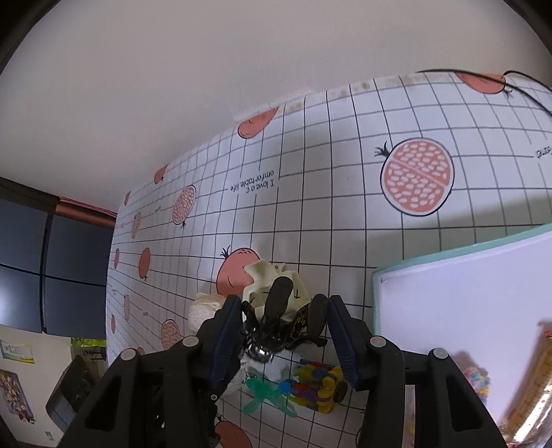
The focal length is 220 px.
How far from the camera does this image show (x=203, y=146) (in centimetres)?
34.0

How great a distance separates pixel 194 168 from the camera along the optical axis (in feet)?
1.13

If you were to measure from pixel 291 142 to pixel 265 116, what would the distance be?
74 millimetres

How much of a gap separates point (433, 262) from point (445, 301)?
31 mm

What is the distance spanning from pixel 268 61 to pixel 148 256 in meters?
0.41

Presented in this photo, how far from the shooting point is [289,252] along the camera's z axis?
195 mm

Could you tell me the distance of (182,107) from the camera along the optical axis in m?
0.35

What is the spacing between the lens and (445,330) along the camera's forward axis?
10.1 centimetres

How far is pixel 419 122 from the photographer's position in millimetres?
148

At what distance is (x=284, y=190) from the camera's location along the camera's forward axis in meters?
0.22

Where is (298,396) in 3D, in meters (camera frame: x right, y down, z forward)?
(0.015, 0.119, 0.117)

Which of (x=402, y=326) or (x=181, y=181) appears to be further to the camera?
(x=181, y=181)

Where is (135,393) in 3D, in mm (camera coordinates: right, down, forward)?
(-47, 54, 44)

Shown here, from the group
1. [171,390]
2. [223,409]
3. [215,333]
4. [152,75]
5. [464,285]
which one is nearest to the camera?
[171,390]

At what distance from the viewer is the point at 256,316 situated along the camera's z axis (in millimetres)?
127

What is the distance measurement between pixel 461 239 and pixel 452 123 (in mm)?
103

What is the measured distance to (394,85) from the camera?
16.8 centimetres

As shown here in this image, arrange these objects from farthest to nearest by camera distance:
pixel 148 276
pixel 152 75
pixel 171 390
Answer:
pixel 148 276 > pixel 152 75 > pixel 171 390

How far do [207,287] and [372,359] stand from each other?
222 mm

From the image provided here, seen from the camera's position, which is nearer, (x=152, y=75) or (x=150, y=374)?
(x=150, y=374)

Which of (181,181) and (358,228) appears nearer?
(358,228)

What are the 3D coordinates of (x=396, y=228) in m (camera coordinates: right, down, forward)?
(0.089, 0.002, 0.145)

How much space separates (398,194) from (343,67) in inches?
8.68
